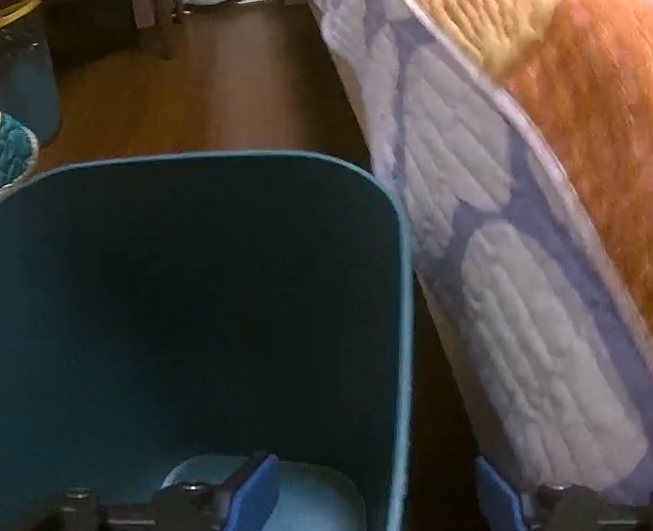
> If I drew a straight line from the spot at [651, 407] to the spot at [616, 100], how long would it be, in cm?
6.7 cm
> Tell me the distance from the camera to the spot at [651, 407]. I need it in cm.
8.4 cm
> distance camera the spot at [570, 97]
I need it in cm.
11.3 cm
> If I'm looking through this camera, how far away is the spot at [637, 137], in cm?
9.1 cm
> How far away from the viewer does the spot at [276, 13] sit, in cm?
135.8 cm
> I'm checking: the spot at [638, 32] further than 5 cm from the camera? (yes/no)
yes
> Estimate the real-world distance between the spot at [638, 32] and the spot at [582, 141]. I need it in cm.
3.2 cm
